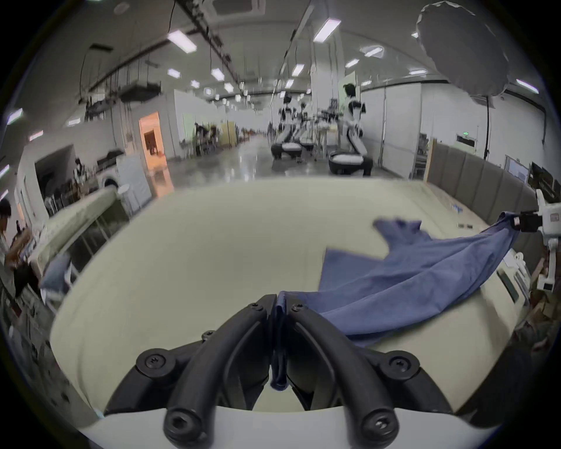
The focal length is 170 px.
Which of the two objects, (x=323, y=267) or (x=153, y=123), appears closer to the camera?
(x=323, y=267)

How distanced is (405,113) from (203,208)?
3333mm

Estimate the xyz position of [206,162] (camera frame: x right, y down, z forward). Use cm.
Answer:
(-229.9, -196.5, 458.4)

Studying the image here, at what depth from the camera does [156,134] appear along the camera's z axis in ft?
16.357

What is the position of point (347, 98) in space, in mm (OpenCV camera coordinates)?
(1035, -1978, 1953)

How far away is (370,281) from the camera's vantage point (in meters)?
0.296

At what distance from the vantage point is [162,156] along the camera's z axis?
5.572m

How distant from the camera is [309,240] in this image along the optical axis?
0.457 m

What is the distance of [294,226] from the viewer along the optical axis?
52.0 cm

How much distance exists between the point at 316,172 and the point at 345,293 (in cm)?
274.2

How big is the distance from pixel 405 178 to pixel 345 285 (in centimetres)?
310.9

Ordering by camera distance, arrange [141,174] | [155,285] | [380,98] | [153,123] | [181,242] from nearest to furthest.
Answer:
[155,285], [181,242], [141,174], [380,98], [153,123]

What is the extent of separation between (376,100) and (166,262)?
4.233 meters

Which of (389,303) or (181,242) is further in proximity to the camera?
(181,242)

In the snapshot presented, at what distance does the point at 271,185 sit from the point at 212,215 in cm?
37.4

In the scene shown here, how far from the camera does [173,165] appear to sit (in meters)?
4.974

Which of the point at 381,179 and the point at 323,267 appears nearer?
the point at 323,267

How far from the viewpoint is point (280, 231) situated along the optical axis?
0.500 m

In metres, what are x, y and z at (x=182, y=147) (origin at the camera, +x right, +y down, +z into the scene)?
(-4.011, -3.189, 5.544)

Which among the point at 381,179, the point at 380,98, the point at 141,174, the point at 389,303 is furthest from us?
the point at 380,98

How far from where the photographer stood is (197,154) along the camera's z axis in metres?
5.801

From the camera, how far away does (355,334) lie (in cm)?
18.4

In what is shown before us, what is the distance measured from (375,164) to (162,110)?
7.704 meters
